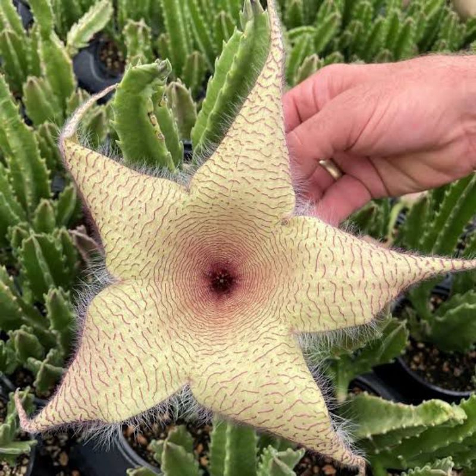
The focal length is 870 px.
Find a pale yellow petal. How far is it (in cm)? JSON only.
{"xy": [122, 204], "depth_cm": 56.6}
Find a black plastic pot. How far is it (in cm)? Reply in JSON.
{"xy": [415, 384], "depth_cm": 88.2}
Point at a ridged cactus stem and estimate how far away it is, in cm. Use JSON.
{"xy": [142, 116], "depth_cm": 62.0}
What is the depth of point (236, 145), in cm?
56.5
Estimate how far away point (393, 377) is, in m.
0.890
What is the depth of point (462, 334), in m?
0.844
